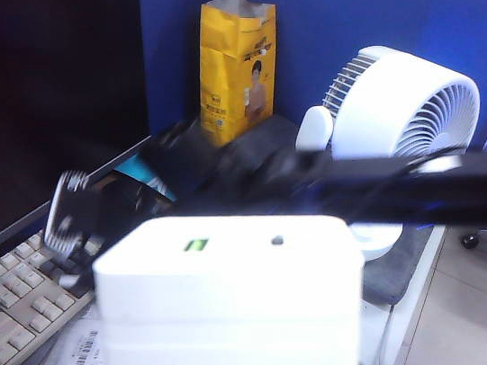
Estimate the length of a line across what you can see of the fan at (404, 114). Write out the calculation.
Real span ≈ 21.8 cm
Opposite edges: (326, 94), (473, 132)
Apparent span = √((473 − 326)² + (132 − 94)²) = 152 px
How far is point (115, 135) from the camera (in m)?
0.57
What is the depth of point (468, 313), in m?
1.69
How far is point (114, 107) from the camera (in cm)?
54.9
